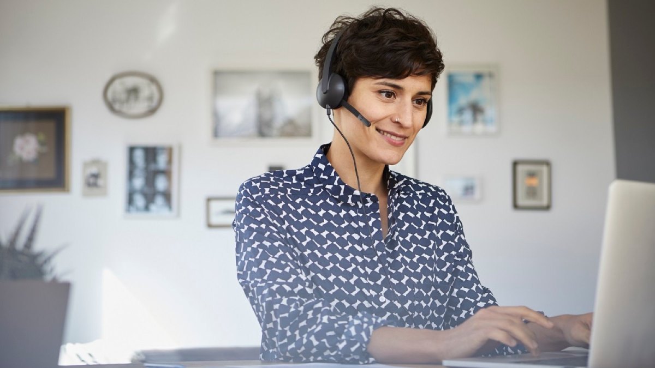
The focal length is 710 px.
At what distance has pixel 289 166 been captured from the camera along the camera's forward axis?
4629 mm

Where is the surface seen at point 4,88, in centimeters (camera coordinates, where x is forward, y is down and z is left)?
(461, -62, 211)

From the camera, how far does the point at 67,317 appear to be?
832mm

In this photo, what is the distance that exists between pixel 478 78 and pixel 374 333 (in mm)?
3932

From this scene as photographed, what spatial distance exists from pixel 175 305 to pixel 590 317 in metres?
3.69

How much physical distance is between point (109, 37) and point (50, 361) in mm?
4141

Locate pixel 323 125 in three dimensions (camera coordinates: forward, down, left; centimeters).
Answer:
(468, -39, 3)

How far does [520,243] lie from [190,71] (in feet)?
8.09

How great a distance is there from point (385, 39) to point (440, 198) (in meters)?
0.41

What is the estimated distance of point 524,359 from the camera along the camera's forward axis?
40.3 inches

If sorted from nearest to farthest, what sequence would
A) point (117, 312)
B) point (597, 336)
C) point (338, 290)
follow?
1. point (597, 336)
2. point (338, 290)
3. point (117, 312)

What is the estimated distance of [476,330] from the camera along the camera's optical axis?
101cm

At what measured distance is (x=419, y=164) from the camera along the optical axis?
4.68 m

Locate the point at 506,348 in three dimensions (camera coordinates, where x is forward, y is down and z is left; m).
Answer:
(1.39, 0.32, -0.35)

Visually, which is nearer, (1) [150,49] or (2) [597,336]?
(2) [597,336]

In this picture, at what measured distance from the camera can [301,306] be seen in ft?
3.75

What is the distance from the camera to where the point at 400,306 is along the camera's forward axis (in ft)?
4.57

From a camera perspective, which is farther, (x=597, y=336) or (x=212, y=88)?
(x=212, y=88)

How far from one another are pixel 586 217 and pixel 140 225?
295 centimetres

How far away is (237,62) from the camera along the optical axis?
4668 millimetres

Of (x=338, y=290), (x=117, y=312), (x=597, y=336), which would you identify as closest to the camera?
(x=597, y=336)

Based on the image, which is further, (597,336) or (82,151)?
(82,151)

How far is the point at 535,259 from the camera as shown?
4.70m
